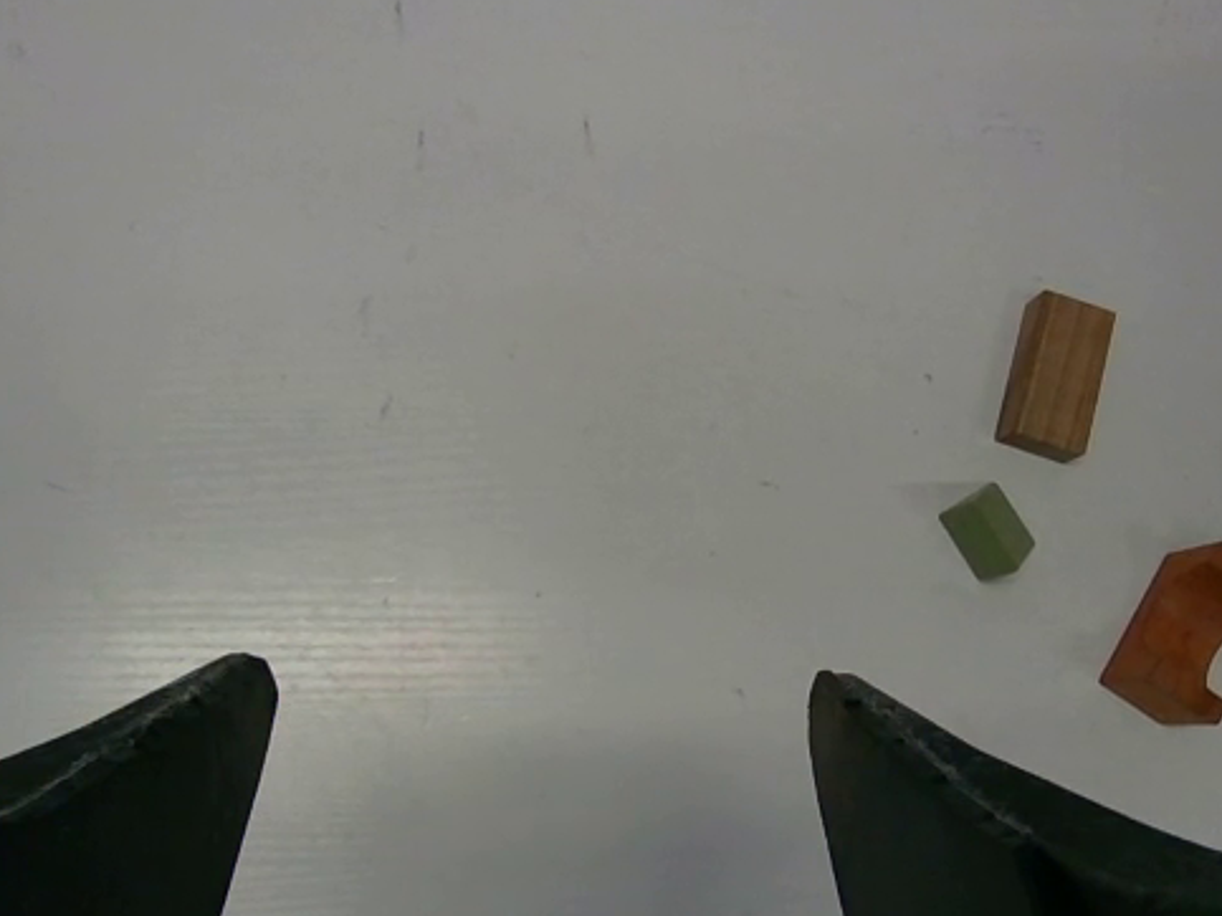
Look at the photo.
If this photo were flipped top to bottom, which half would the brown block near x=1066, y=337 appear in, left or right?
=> right
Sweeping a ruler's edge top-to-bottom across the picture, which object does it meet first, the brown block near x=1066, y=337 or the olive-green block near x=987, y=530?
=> the brown block
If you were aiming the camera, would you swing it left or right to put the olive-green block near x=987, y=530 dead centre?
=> right
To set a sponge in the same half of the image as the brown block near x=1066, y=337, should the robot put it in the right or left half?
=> right
